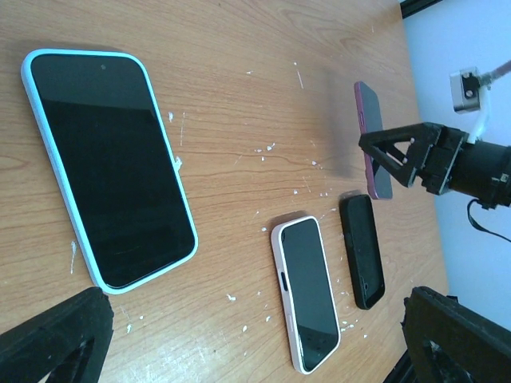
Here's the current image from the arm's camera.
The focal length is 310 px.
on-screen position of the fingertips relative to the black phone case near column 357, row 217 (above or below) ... below
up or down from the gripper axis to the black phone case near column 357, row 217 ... down
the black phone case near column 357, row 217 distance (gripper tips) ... 367 millimeters
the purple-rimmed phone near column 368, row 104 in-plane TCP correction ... right: 144 millimeters, up: 7 millimeters
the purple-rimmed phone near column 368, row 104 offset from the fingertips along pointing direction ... 342 millimeters
